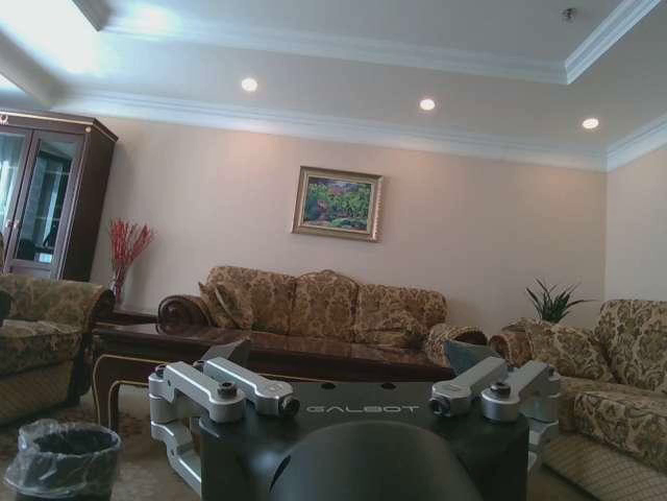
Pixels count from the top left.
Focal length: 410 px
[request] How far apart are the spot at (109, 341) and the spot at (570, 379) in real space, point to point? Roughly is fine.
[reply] 215 centimetres.
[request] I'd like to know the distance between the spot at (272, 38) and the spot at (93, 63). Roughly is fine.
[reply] 161 centimetres.
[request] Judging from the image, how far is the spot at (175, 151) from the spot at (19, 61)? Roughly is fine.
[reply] 139 centimetres.
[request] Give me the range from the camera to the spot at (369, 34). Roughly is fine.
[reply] 281 centimetres.
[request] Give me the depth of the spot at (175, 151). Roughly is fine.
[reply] 380 centimetres.
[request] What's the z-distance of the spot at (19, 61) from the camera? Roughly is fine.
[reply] 337 centimetres.
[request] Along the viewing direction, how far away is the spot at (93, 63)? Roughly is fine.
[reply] 335 centimetres.
